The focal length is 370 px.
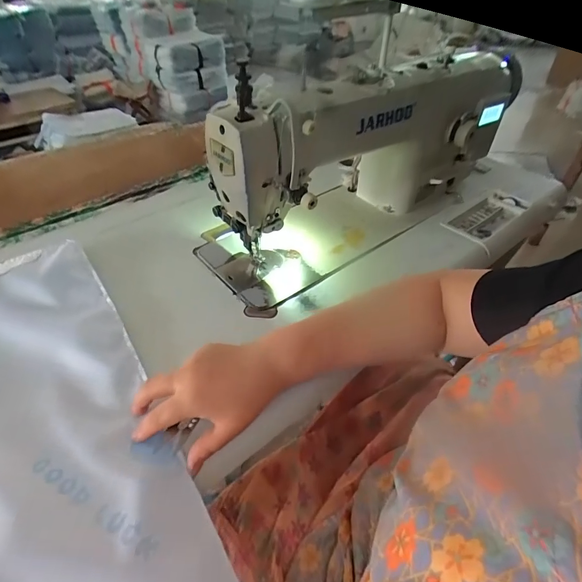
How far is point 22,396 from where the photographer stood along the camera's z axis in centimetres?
38.9

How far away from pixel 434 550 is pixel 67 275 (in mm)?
521

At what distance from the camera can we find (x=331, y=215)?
66.0 centimetres

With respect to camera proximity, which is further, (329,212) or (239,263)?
(329,212)

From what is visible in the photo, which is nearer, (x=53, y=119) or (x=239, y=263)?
(x=239, y=263)

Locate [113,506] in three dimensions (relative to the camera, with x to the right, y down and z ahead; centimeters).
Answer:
(-14.8, 18.0, 30.9)

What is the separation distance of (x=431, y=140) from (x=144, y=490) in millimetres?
638

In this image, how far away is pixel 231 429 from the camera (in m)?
0.341

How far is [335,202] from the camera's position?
0.717 metres

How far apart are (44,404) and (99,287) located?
0.558ft

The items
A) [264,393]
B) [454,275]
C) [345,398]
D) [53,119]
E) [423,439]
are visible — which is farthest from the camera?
[53,119]

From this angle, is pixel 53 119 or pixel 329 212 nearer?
pixel 329 212

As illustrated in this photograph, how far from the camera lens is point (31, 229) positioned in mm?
618

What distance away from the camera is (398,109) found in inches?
19.79

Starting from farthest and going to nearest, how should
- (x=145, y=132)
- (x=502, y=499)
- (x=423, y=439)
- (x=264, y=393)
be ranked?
1. (x=145, y=132)
2. (x=264, y=393)
3. (x=423, y=439)
4. (x=502, y=499)

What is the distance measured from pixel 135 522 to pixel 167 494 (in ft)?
0.099

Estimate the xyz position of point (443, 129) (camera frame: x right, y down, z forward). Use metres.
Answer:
(0.259, -0.275, 0.628)

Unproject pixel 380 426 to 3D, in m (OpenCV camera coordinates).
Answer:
(0.147, 0.222, 0.606)

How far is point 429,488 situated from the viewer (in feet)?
0.839

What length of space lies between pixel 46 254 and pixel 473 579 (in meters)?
0.611

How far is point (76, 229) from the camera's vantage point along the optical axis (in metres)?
0.627

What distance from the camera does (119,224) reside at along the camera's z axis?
639 mm

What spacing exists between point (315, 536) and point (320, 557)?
24mm
